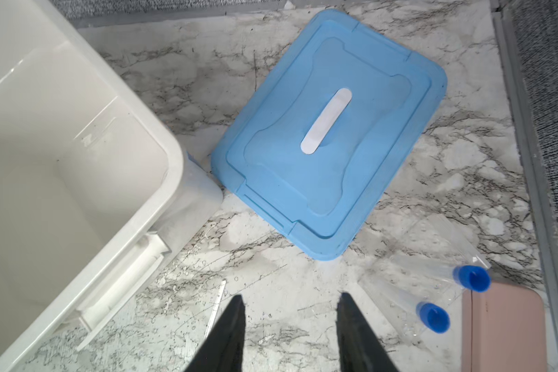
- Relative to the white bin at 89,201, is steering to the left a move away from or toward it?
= toward
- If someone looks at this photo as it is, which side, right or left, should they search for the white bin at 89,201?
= left
